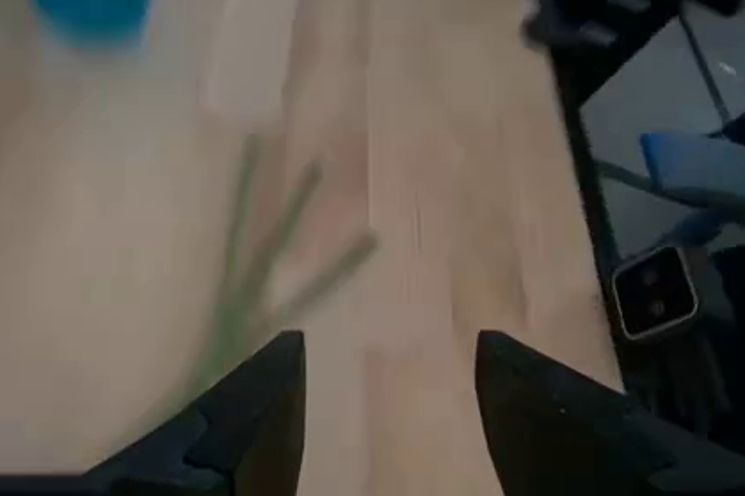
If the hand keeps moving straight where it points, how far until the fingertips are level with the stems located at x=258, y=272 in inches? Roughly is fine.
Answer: 6 inches.
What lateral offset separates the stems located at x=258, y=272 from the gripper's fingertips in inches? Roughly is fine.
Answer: Left: 2 inches.
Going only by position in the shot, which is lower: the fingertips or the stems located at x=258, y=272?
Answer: The fingertips.
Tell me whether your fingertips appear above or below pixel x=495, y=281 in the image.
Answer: Below.
